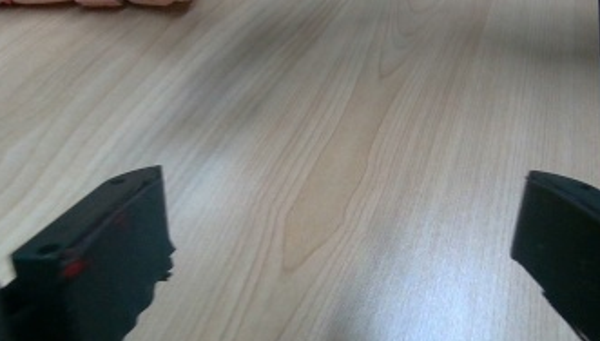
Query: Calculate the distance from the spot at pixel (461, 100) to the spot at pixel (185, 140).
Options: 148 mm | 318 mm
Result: 148 mm
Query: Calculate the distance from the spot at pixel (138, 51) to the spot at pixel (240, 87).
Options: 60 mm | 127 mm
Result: 60 mm
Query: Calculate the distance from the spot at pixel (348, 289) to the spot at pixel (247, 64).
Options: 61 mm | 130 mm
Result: 130 mm
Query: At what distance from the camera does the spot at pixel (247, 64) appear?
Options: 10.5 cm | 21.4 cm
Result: 21.4 cm
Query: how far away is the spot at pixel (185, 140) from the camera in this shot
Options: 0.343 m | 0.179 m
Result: 0.179 m
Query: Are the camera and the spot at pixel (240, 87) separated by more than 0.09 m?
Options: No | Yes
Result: Yes
